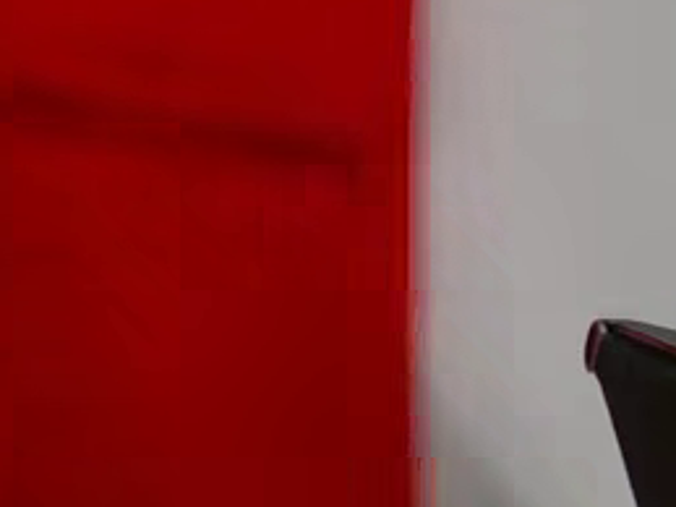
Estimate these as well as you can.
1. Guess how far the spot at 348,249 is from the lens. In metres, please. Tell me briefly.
The depth is 0.153 meters.
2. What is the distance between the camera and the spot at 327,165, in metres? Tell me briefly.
About 0.157 meters.
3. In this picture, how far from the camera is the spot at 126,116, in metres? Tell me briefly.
About 0.156 meters from the camera.
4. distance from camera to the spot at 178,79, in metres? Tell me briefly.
About 0.155 meters from the camera.
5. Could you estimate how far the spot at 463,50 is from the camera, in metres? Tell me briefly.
0.172 meters, roughly.
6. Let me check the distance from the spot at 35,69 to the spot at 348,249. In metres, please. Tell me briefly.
roughly 0.056 meters
